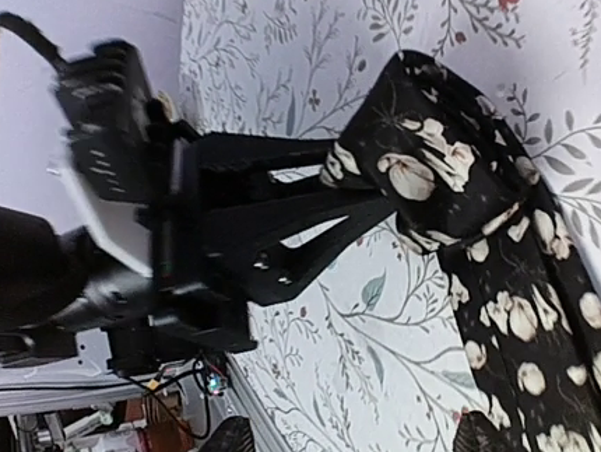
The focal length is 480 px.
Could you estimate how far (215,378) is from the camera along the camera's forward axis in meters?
0.570

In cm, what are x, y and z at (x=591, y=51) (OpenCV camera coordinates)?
(9.4, -5.6, 12.8)

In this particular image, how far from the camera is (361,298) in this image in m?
0.275

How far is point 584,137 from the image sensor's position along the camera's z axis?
136 mm

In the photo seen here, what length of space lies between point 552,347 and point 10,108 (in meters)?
0.740

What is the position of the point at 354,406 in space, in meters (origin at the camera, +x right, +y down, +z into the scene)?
(0.033, 0.118, 0.296)

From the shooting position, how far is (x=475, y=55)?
0.573 ft

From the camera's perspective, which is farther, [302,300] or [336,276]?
[302,300]

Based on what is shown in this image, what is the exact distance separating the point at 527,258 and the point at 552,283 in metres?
0.013

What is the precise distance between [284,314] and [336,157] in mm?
224

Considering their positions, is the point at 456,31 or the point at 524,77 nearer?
the point at 524,77

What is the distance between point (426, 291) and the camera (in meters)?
0.220

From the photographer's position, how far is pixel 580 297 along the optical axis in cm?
14.0

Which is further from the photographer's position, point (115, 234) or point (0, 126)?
point (0, 126)

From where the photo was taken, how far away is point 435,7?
0.191m

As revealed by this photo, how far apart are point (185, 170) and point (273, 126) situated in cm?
17.4

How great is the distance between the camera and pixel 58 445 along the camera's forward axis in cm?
98.3
